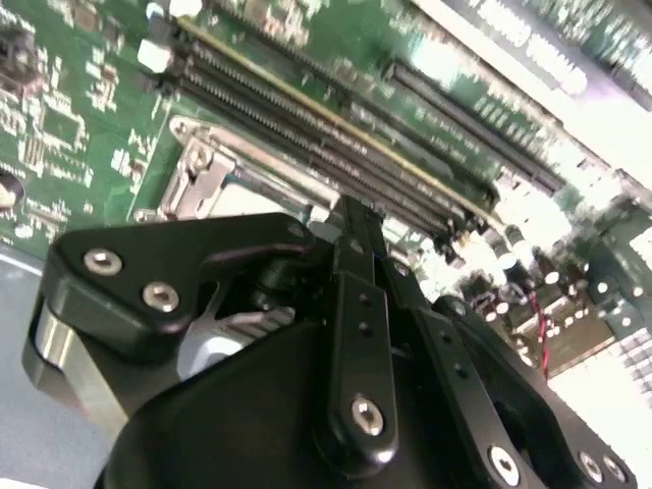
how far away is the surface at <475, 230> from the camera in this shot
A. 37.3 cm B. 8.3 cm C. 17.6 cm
C
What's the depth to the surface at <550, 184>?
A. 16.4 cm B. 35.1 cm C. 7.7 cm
A
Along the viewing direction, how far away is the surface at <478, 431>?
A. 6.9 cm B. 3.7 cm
A
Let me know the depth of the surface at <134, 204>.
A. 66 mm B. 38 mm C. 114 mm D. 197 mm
D
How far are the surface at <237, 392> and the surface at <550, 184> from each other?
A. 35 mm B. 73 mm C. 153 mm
C
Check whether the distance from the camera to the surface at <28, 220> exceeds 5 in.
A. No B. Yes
B
